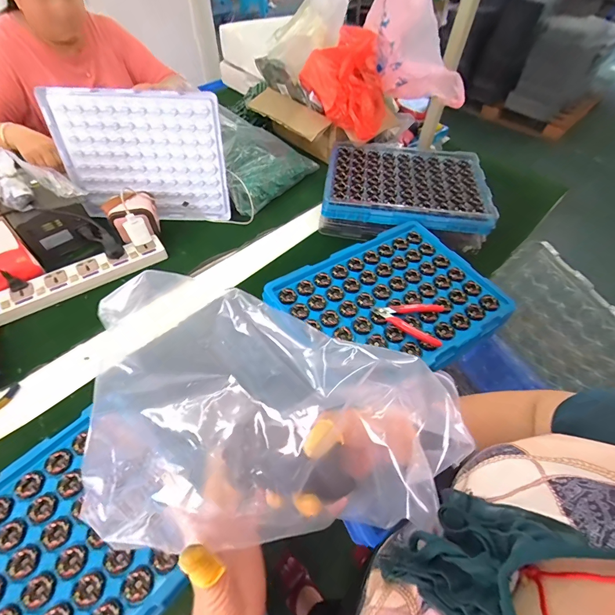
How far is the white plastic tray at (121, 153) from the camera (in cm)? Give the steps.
Edges: (35, 89), (229, 219)
Actual span ≈ 51.0 cm
Apparent span = √((229 − 35)² + (219 − 89)²) = 234 px
Focal length ≈ 330 px
Distance from the camera = focal length × actual span / apparent span = 330 × 51.0 / 234 = 71.9 cm
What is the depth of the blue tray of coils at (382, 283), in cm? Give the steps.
Edges: (262, 293), (513, 310)
Actual span ≈ 44.9 cm
Apparent span = √((513 − 262)² + (310 − 293)²) = 252 px
Distance from the camera = focal length × actual span / apparent span = 330 × 44.9 / 252 = 58.8 cm
